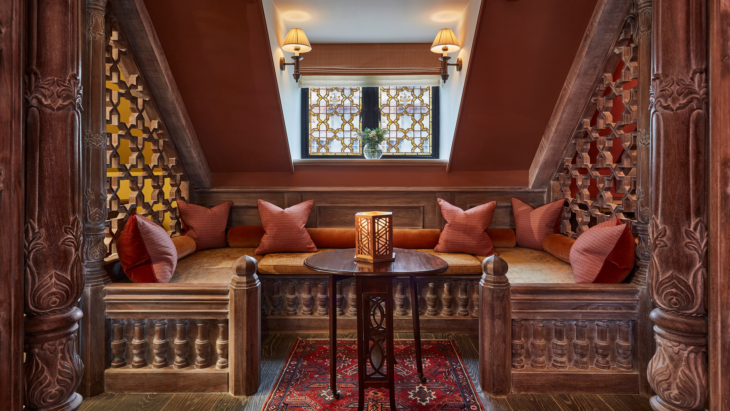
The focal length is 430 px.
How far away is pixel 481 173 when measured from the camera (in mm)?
3971

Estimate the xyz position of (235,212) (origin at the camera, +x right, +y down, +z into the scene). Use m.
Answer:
(-1.17, 0.06, 3.91)

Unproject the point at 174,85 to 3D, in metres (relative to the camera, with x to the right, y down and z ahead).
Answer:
(-1.39, -0.87, 3.15)

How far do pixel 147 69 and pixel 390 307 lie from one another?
231 centimetres

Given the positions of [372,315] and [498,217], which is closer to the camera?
[372,315]

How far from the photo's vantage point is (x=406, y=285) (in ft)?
10.1

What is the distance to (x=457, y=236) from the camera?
134 inches

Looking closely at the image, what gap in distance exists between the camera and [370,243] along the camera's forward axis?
220 cm

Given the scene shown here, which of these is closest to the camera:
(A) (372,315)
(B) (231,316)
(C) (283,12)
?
(B) (231,316)

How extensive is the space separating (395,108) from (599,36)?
1897mm

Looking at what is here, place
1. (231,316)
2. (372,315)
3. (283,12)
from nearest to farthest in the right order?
(231,316) → (372,315) → (283,12)

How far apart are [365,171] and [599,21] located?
214cm

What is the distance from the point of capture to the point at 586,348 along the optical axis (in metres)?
2.24

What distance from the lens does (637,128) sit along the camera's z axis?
2260 millimetres

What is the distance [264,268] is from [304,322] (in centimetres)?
49

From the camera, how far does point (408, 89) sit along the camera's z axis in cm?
419

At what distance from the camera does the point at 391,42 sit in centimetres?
390

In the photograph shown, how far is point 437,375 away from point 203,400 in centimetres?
125

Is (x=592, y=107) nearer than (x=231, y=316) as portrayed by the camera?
No

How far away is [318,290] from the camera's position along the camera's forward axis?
3107 mm

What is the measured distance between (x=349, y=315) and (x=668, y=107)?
7.71ft

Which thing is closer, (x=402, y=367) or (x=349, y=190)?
(x=402, y=367)

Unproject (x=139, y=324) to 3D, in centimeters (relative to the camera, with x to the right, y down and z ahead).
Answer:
(-117, 62, 225)
